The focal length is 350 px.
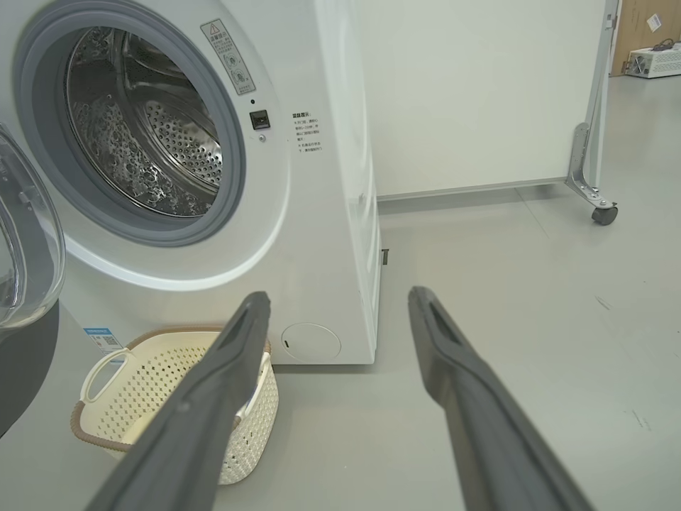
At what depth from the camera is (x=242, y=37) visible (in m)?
0.383

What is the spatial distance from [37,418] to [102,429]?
309 mm

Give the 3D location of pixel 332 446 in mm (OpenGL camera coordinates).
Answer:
(-13, -304, -560)

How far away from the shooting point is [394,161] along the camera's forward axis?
3.527ft

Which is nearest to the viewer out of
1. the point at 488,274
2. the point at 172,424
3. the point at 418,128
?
the point at 172,424

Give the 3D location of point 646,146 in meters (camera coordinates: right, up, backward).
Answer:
(1.176, 0.419, -1.319)

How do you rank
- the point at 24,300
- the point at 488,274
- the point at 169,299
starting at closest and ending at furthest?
the point at 24,300 → the point at 169,299 → the point at 488,274

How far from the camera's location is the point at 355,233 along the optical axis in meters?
0.505

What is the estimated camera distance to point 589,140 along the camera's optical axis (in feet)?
3.286

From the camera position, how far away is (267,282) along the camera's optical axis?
0.561 metres

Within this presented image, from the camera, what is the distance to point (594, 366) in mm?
602

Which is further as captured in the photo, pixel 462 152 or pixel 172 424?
pixel 462 152

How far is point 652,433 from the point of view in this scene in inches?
19.38

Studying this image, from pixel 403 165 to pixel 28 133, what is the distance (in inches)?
34.49

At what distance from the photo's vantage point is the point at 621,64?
233.7 centimetres

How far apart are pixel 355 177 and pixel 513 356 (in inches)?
17.27

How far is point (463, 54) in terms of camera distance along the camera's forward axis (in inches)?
35.64

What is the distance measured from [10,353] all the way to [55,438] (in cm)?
39.2

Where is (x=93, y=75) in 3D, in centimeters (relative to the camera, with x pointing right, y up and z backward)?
(-43.2, 31.4, -59.9)

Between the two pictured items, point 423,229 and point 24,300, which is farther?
point 423,229

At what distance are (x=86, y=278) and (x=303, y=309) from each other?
0.394 meters

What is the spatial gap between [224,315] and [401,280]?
44.8cm

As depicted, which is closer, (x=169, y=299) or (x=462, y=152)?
(x=169, y=299)
